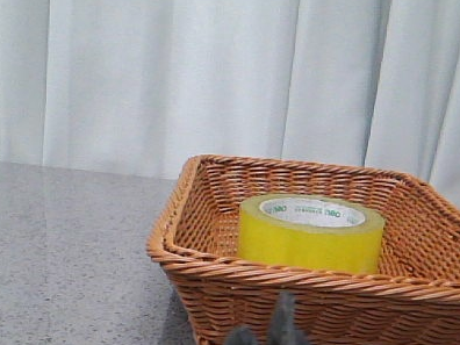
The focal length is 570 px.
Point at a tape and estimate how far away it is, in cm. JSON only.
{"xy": [310, 231], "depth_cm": 38.6}
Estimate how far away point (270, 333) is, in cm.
11.1
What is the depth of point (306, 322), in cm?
32.6
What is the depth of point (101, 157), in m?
0.77
